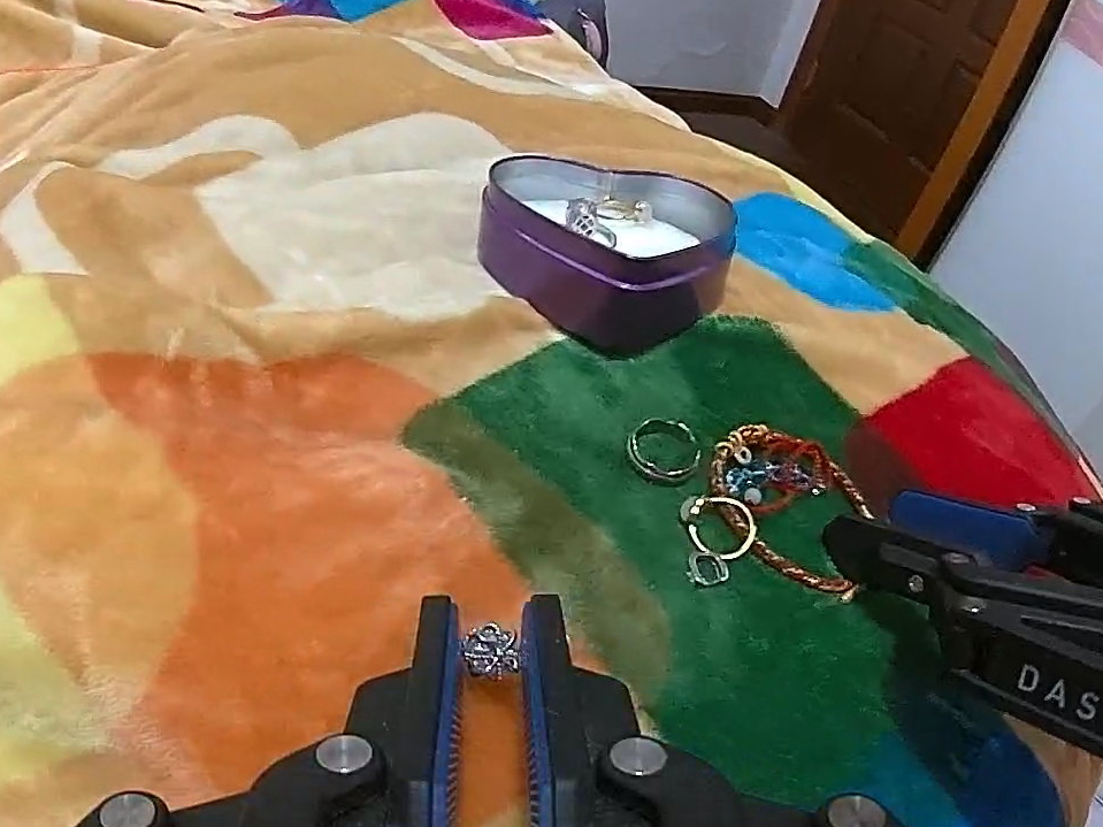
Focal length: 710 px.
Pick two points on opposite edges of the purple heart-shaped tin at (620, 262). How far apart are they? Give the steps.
Real span ≈ 9.3 cm
Edges: (478, 242), (726, 277)
Span in pixels = √((726 - 478)² + (277 - 242)²) = 250 px
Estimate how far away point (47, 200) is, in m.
0.233
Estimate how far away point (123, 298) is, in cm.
18.1
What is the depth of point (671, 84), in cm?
188.4
